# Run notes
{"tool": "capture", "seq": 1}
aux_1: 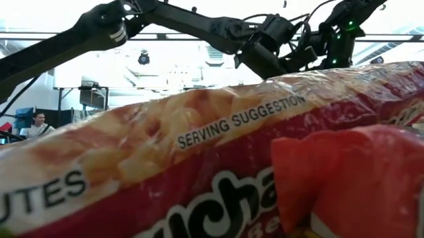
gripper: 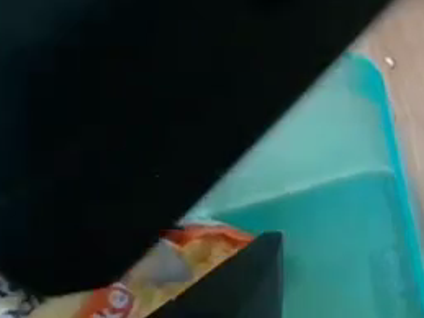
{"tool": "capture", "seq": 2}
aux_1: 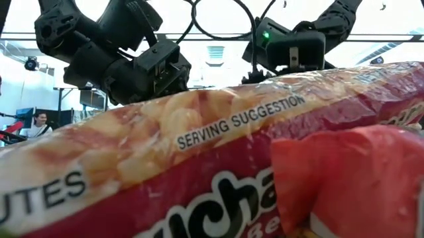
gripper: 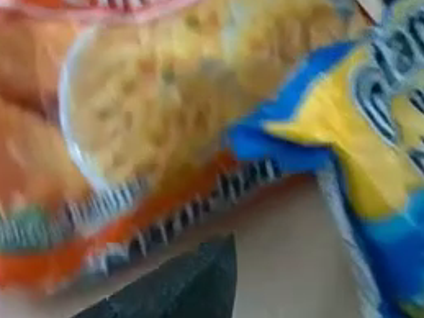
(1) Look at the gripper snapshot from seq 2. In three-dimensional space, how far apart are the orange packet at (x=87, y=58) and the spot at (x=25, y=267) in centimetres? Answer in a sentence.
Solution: A straight line from the orange packet at (x=87, y=58) to the spot at (x=25, y=267) would be 4.5 cm long.
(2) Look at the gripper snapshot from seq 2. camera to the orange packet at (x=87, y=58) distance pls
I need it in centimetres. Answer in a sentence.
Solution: The distance from the camera to the orange packet at (x=87, y=58) comes out to 11.8 cm.
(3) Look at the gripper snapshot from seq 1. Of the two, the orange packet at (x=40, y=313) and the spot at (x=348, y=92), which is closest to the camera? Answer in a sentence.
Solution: Of the orange packet at (x=40, y=313) and the spot at (x=348, y=92), the one in front from the camera's view is the orange packet at (x=40, y=313).
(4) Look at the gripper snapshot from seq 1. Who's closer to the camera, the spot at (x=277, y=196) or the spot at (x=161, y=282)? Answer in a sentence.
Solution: Between the spot at (x=161, y=282) and the spot at (x=277, y=196), the nearer to the camera turns out to be the spot at (x=161, y=282).
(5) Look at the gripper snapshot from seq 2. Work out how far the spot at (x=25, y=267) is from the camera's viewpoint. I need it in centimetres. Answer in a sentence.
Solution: The z-distance from the camera to the spot at (x=25, y=267) is 11.6 cm.
